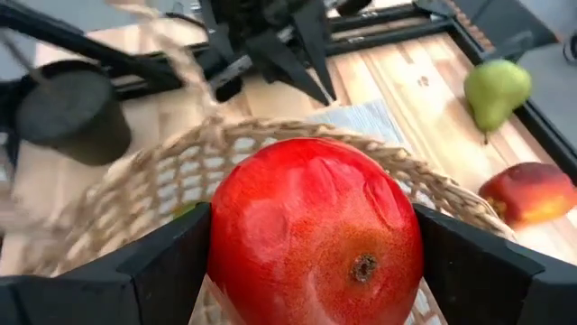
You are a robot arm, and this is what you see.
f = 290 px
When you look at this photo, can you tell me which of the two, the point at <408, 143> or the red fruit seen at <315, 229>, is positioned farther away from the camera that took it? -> The point at <408, 143>
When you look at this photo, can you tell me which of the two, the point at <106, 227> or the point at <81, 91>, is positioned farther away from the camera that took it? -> The point at <81, 91>
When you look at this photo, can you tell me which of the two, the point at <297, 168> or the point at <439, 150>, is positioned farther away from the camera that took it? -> The point at <439, 150>
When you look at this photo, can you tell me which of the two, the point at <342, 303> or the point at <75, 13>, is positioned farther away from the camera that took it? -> The point at <75, 13>
